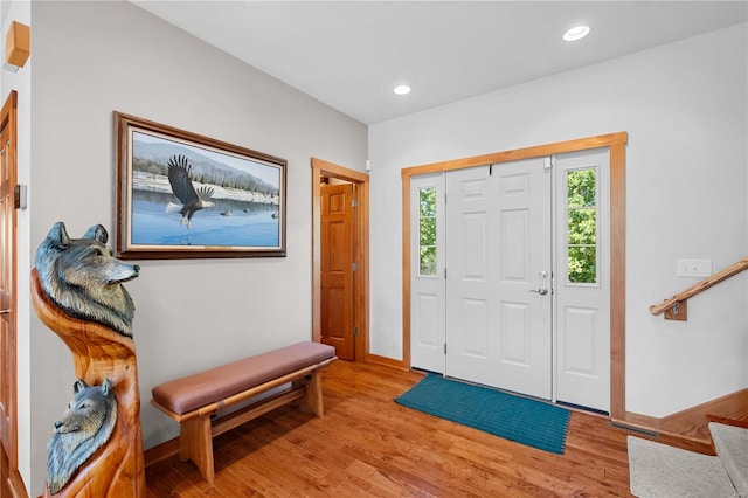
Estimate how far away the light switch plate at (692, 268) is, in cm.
225.8
